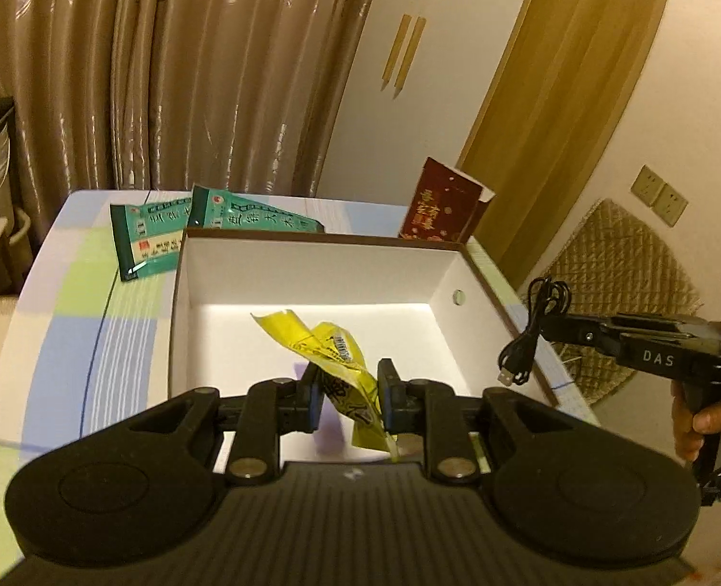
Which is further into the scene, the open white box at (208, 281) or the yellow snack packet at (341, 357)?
The open white box.

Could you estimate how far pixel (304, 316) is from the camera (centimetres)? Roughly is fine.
44 cm.

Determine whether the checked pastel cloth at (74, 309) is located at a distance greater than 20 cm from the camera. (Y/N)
Y.

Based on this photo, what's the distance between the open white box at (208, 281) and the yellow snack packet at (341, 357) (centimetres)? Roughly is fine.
30 cm.

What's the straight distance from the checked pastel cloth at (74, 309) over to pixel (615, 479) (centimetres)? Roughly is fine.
48 cm.

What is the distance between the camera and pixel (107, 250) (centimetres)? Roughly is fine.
41 cm.

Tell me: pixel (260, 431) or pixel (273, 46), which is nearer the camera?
Pixel (260, 431).

